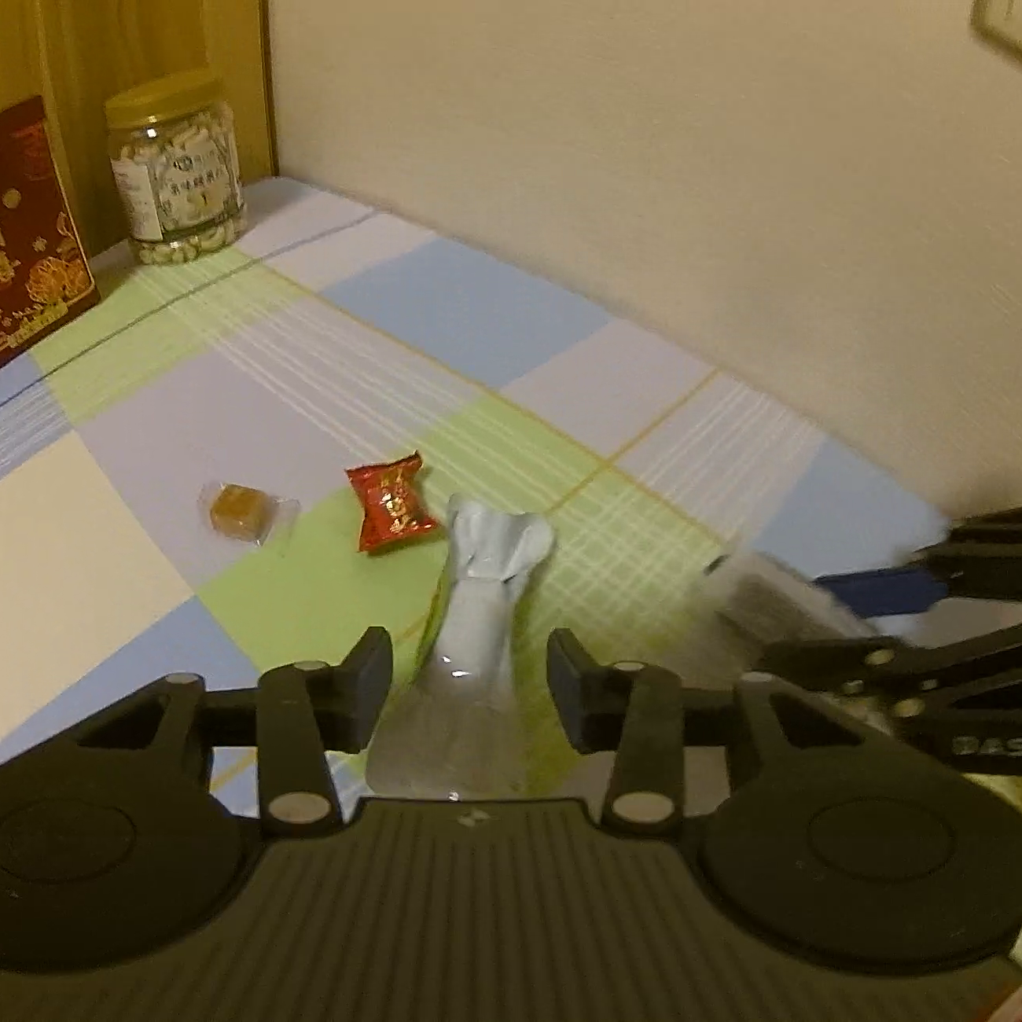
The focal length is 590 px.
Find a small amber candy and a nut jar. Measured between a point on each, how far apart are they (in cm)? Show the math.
Small amber candy: pixel (240, 512), depth ≈ 23.1 cm
Nut jar: pixel (170, 129), depth ≈ 30.9 cm
Gap in the image plane ≈ 28.5 cm
Depth gap = 30.9 - 23.1 = 7.8 cm
Straight-line distance = sqrt(gap in the image plane^2 + depth gap^2) = sqrt(28.5^2 + 7.8^2) = 29.5 cm
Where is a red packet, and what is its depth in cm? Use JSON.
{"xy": [9, 281], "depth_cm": 27.8}
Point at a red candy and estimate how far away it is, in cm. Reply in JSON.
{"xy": [389, 498], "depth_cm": 23.4}
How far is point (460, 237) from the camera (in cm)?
41.1
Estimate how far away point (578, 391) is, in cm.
30.4
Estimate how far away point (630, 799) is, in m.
0.062
